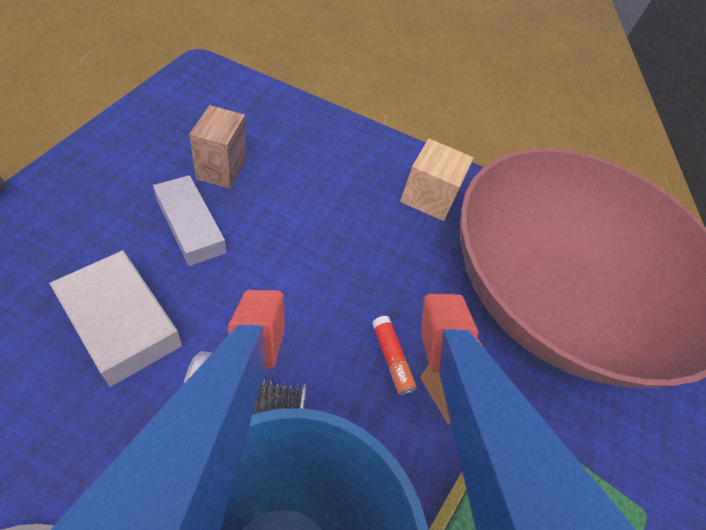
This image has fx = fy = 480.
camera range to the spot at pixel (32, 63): 37.0 cm
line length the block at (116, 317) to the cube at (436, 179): 20.6 cm
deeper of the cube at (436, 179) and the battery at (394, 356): the cube
